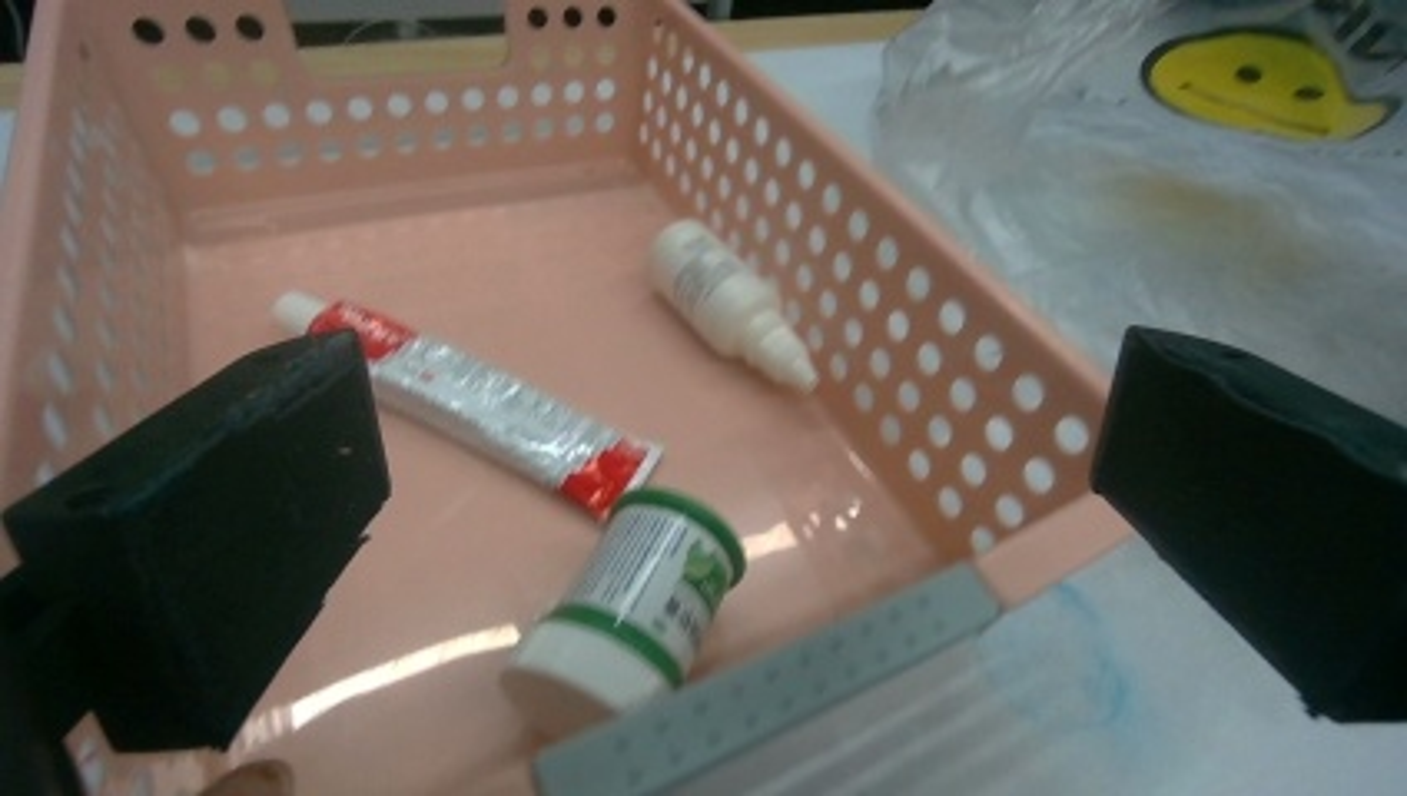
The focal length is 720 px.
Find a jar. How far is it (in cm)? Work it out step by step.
Pixel: (642, 598)
Edges: (550, 734), (708, 508)
Size in the image = √((708 - 550)² + (734 - 508)²) = 276 px
Physical size ≈ 6.3 cm
Depth = focal length × physical size / size in the image = 720 × 6.3 / 276 = 16.4 cm
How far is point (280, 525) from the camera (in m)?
0.07
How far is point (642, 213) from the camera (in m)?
0.33
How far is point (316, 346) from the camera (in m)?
0.07
